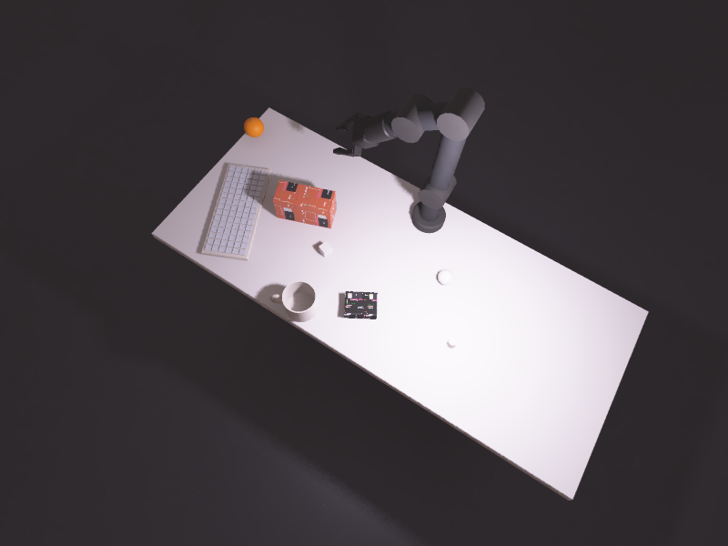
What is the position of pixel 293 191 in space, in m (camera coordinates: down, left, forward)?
(-0.222, 0.192, 1.322)

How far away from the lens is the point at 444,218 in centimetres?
137.8

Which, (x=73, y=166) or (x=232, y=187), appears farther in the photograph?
(x=73, y=166)

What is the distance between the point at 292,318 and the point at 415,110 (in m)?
0.593

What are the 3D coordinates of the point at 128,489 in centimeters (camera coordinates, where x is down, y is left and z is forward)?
(75.5, 82.2, 169.2)

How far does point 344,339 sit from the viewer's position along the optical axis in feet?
4.132

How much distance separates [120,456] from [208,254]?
926 millimetres

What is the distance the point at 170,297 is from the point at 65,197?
710 mm

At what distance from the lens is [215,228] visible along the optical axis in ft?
4.456

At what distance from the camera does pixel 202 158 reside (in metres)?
2.263

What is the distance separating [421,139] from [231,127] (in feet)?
3.026

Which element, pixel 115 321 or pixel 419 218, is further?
pixel 115 321

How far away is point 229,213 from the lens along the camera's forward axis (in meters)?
1.380

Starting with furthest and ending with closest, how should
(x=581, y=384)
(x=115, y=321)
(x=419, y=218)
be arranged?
(x=115, y=321), (x=419, y=218), (x=581, y=384)

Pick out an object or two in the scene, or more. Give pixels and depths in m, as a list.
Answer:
- box (360, 305): 1.268 m
- mug (298, 300): 1.294 m
- keyboard (237, 212): 1.382 m

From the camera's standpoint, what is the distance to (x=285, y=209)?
1.346 meters

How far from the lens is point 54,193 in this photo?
7.085ft

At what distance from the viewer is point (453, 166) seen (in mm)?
1139
